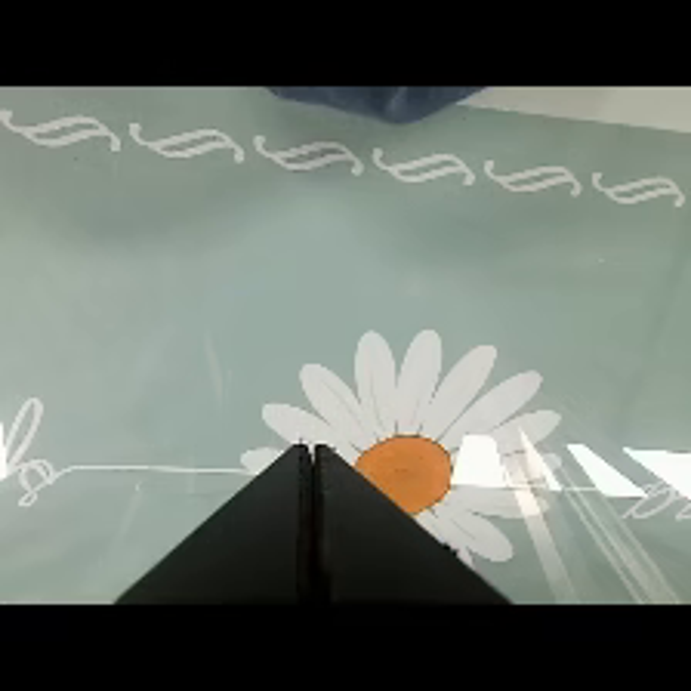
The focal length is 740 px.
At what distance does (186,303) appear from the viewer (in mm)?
243

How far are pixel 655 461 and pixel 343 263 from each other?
150mm

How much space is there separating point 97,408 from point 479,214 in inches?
5.69

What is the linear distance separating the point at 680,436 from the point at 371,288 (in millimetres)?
138

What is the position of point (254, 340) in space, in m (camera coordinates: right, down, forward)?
(-0.023, -0.006, 0.250)

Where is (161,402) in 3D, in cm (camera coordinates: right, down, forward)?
(-5.6, 1.6, 25.7)

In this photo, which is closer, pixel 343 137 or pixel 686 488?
pixel 343 137

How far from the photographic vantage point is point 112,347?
247 millimetres

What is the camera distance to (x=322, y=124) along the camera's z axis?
22.2cm

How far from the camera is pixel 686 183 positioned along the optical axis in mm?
241

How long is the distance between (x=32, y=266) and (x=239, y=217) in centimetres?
6.7

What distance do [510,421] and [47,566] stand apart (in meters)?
0.184

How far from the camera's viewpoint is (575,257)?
0.816 feet

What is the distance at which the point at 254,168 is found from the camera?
0.225 meters

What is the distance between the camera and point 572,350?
26.4 cm

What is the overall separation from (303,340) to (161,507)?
85 mm

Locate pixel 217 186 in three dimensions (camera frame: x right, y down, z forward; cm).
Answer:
(-3.2, -5.2, 22.7)

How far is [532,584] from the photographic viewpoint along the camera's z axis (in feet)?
1.020

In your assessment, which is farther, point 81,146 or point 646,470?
point 646,470

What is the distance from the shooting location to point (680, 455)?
289 mm
